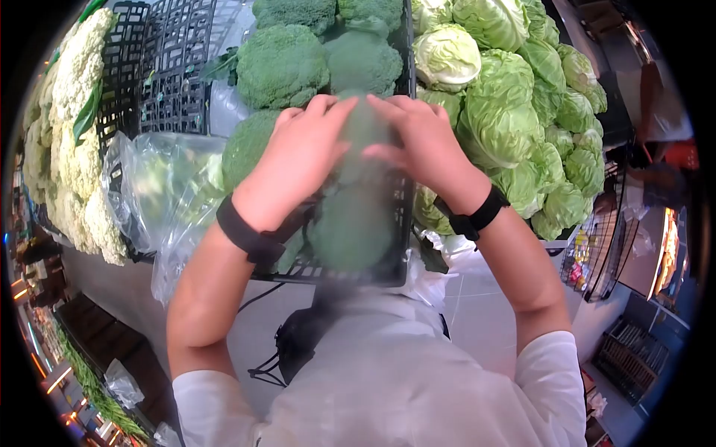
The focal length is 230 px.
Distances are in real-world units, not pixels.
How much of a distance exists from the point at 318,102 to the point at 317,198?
0.143 meters

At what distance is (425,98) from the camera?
0.342 m

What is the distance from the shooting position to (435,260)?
1.284 feet

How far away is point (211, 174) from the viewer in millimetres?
280

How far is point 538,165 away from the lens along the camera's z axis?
0.350 meters

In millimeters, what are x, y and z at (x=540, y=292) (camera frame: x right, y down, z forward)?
(221, 81, 199)

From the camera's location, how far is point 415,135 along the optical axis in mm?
222

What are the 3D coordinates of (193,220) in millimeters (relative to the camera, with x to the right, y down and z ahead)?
(-242, -7, 282)

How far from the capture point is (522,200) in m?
0.349

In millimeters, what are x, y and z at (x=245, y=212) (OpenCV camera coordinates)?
(-94, -11, 180)

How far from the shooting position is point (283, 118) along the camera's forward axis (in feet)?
0.750

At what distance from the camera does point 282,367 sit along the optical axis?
1.139ft

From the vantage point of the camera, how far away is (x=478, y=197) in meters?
0.217
